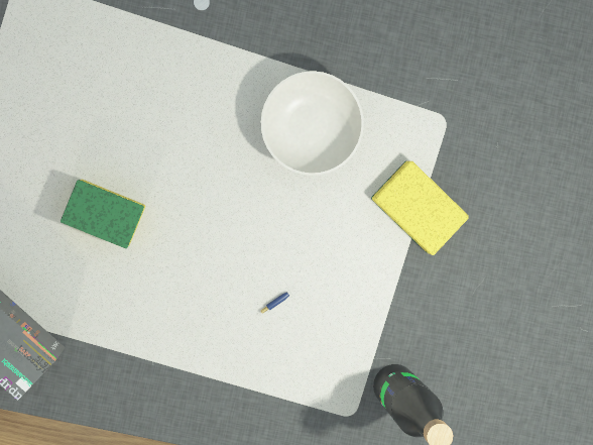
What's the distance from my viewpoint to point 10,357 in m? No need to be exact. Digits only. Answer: 1.11
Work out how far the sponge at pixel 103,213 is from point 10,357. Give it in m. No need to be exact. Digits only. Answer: 0.21
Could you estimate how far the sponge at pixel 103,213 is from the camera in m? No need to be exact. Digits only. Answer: 1.14
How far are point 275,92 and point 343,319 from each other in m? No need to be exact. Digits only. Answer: 0.32
